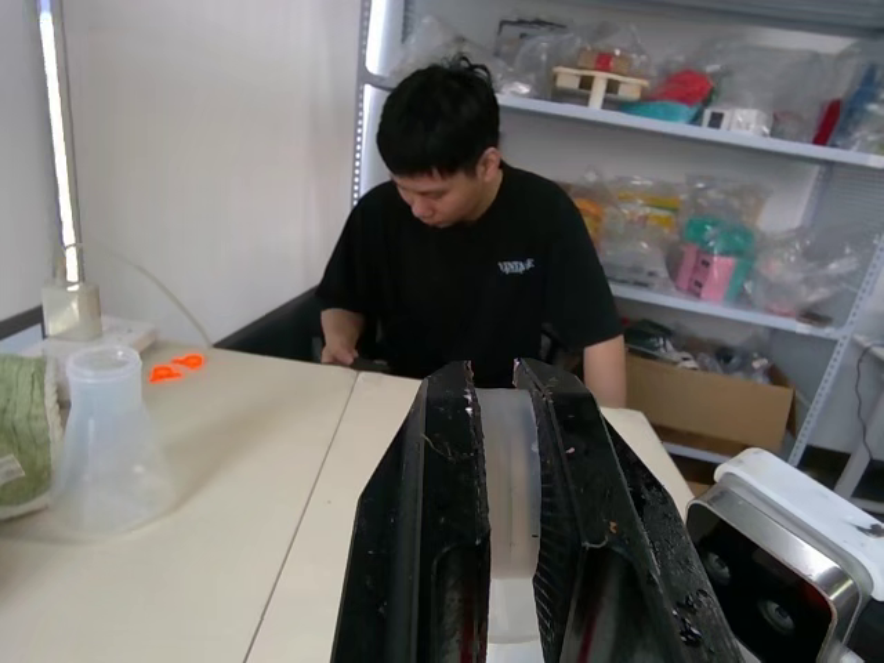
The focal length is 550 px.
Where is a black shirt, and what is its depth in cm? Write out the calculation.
Position in the image: (464, 290)
Endpoints: (370, 317), (583, 225)
Span in pixels = √((583 - 370)² + (317 - 225)²) = 232 px
True span ≈ 44.9 cm
Distance from the camera = focal length · true span / span in pixels = 550 · 44.9 / 232 = 106.4 cm
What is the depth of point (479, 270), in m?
0.978
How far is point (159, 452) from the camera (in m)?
0.441
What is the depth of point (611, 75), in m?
1.424
